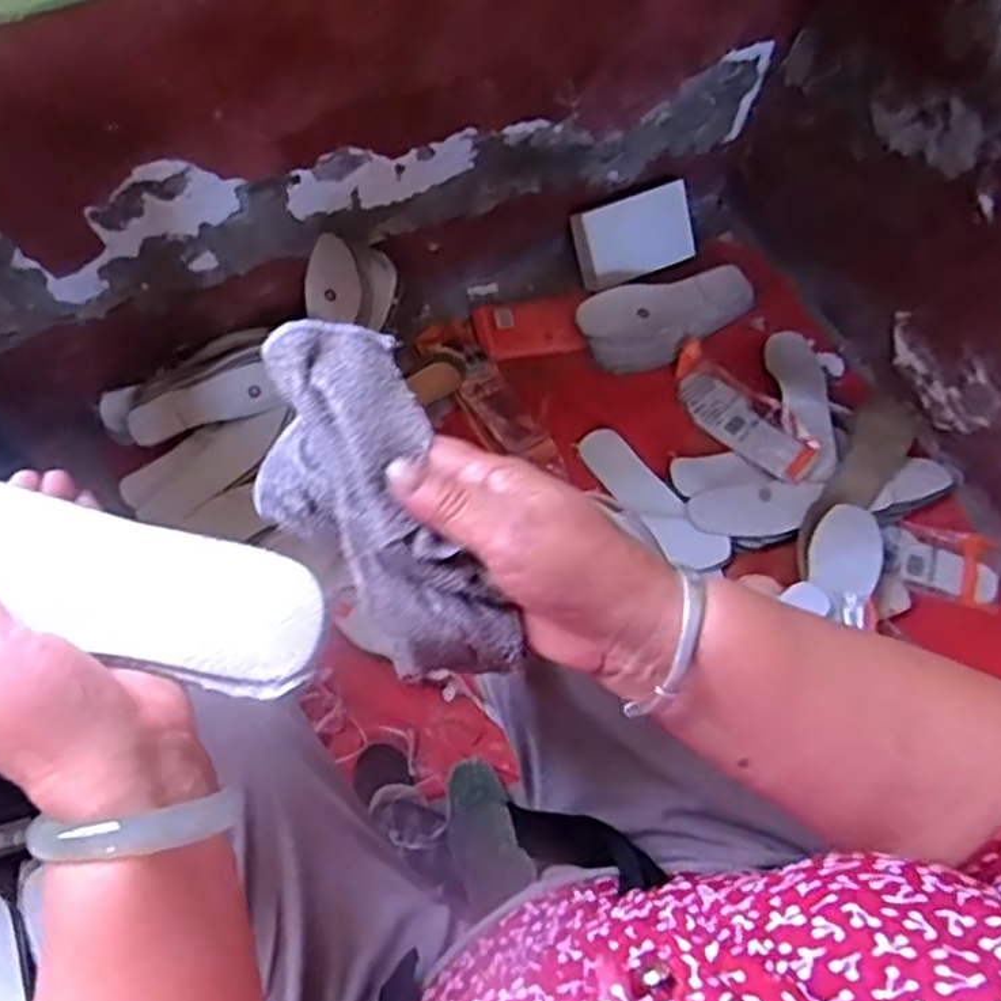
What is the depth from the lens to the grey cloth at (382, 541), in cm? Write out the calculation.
Edge pixels: (284, 322), (447, 672)
Actual size across the view ≈ 16.4 cm
Size in pixels = √((447 - 284)² + (672 - 322)²) = 386 px
Focal length ≈ 830 px
Distance = focal length × actual size / size in pixels = 830 × 16.4 / 386 = 35.3 cm
